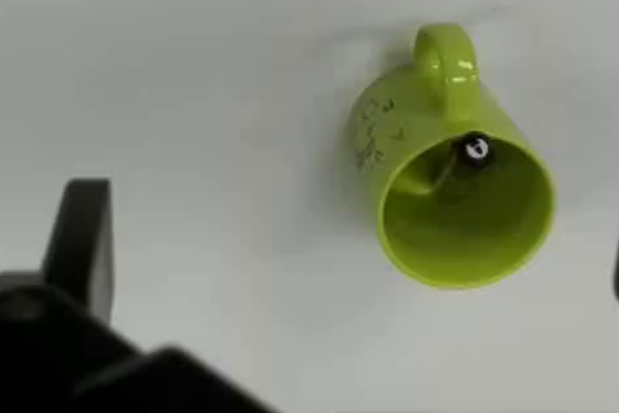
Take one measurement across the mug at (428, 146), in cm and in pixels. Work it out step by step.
True size ≈ 12.1 cm
Edges: (386, 75), (505, 276)
Apparent size = √((505 − 386)² + (276 − 75)²) = 234 px
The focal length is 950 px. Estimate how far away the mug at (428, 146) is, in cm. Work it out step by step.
Depth = focal length × true size ÷ apparent size = 950 × 12.1 ÷ 234 = 49.1 cm
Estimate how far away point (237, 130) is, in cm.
53.8
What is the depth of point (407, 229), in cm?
49.6
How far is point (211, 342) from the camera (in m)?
0.598
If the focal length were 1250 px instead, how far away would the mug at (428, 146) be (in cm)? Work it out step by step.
Depth = focal length × true size ÷ apparent size = 1250 × 12.1 ÷ 234 = 64.6 cm
